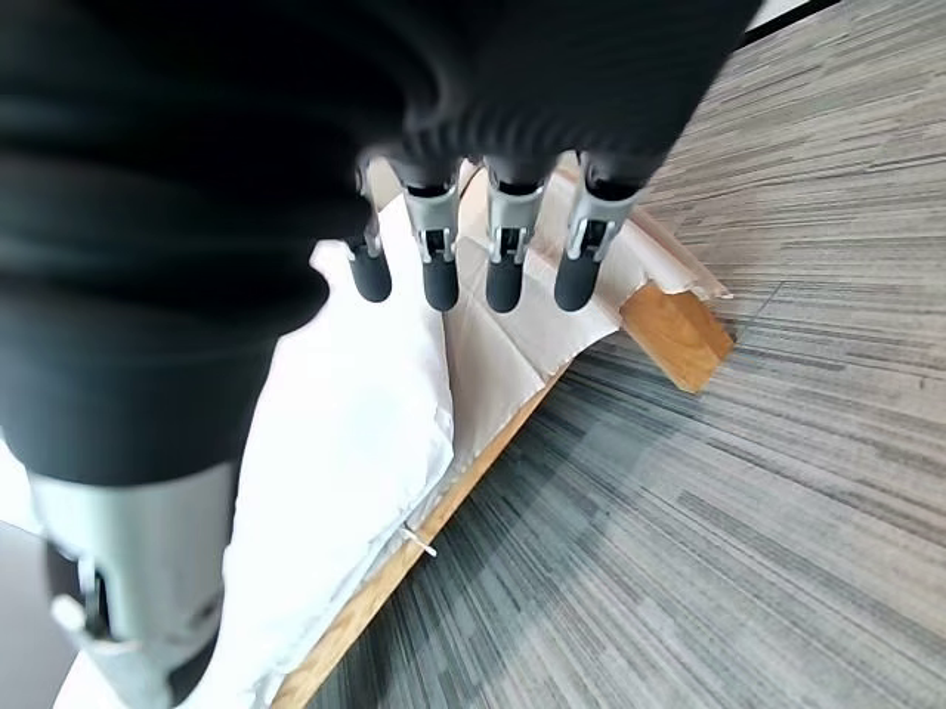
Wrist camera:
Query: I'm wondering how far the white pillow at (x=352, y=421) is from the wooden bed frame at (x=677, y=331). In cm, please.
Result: 59.0cm.
